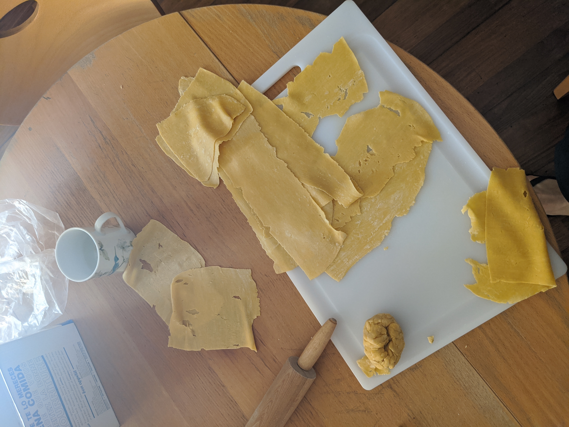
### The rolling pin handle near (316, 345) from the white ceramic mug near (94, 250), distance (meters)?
0.361 meters.

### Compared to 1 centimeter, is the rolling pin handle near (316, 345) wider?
Yes.

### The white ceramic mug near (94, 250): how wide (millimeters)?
72 millimeters.

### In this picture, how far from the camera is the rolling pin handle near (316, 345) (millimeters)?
579 millimeters.

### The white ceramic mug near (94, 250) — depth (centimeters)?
60.3 centimeters.

